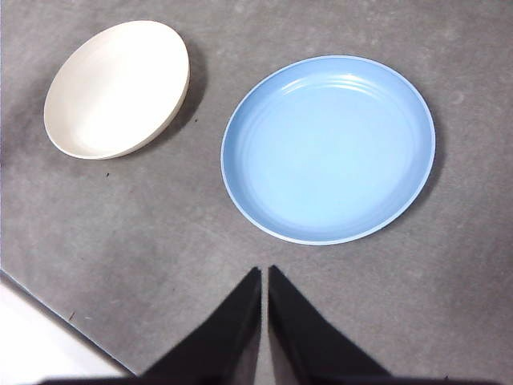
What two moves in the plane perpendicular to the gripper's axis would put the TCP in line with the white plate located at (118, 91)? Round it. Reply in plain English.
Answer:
Go 19 centimeters to the left and 2 centimeters up.
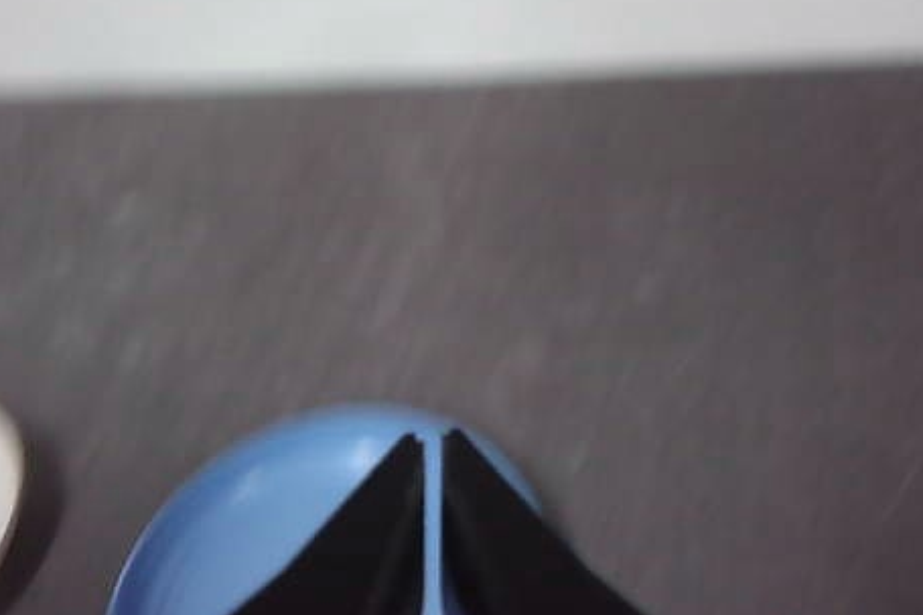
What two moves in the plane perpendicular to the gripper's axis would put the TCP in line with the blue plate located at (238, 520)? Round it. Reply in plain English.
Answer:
Go 10 centimeters to the left and 22 centimeters down.
